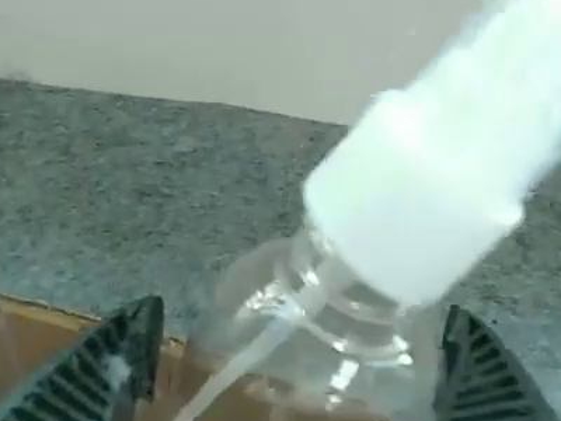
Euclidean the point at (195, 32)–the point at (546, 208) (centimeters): 16.7
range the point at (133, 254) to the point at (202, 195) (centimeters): 4.1
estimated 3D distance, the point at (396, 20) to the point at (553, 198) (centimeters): 9.8
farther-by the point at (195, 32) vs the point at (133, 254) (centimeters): 5.5
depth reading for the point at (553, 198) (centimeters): 27.3
